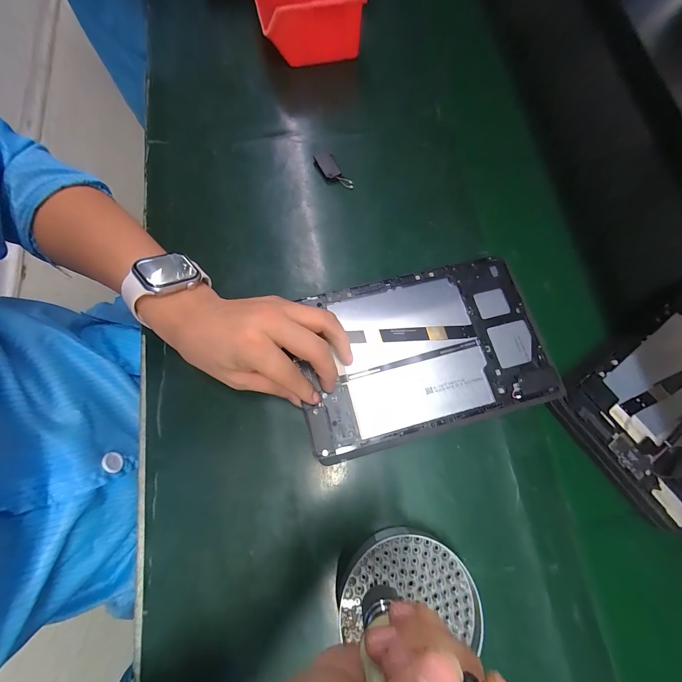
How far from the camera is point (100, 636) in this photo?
0.805 meters

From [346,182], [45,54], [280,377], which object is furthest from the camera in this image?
[45,54]

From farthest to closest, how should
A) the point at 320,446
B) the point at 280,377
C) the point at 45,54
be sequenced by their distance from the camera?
the point at 45,54
the point at 320,446
the point at 280,377

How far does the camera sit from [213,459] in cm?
27.3

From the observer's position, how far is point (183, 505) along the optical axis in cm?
26.0

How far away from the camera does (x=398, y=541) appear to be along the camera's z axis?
0.252m

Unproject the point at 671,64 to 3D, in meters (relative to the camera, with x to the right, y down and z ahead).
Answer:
(0.795, -0.665, 0.689)

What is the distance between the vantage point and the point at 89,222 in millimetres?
249

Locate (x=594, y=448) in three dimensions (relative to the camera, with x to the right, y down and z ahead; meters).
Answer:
(0.247, 0.105, 0.279)

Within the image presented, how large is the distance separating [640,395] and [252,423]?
385mm

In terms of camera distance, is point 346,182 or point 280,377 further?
point 346,182

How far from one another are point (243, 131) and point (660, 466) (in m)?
0.582

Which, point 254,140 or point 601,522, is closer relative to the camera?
point 601,522

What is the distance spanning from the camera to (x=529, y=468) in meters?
0.284

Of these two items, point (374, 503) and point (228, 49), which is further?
point (228, 49)

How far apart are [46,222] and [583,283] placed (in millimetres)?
1631

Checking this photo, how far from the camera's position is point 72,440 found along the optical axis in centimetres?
25.4

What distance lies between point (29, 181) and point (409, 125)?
1.826 ft

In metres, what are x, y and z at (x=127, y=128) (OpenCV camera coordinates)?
(-0.875, -0.871, 1.170)

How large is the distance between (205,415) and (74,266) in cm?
18.8

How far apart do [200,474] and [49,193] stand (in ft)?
0.913

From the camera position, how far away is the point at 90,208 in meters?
0.256

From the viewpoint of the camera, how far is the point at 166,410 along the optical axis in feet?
0.914
